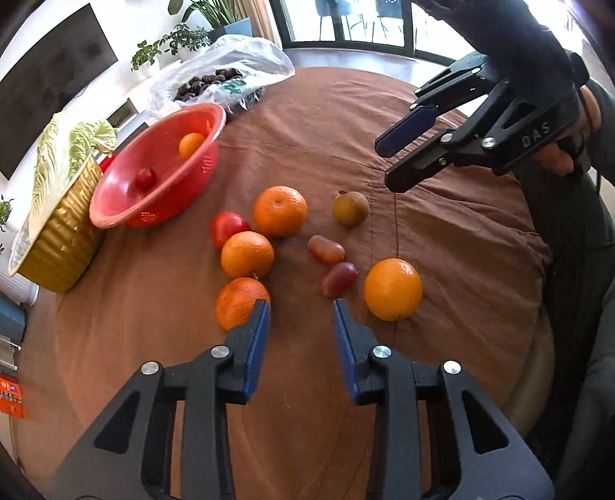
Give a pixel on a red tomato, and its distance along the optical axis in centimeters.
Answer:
(228, 228), 17.0 centimeters

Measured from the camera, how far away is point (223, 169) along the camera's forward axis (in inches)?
9.74

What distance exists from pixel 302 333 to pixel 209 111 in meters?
0.256

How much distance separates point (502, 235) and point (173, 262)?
0.288 m

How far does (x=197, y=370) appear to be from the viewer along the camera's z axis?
6.6 centimetres

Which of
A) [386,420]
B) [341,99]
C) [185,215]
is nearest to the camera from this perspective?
[386,420]

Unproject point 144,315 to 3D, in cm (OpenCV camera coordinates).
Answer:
(-14.1, 6.3, 17.4)

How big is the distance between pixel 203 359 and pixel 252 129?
0.946 feet

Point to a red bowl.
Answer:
(127,209)

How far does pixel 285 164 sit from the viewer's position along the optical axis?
23.0cm

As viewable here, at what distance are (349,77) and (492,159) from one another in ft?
1.157

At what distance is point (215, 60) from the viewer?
0.303 meters

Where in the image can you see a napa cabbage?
(57, 153)

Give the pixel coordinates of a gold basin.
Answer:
(62, 246)

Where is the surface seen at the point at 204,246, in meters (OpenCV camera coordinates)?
(-0.084, 0.000, 0.197)

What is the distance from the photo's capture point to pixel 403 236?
165mm

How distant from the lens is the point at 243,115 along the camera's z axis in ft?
1.022

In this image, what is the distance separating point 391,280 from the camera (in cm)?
12.1

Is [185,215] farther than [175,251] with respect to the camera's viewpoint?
Yes

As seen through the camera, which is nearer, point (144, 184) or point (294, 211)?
point (294, 211)

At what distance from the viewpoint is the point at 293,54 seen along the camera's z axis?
1.859 meters

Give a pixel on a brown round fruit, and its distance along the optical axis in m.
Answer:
[349,207], 0.161 m
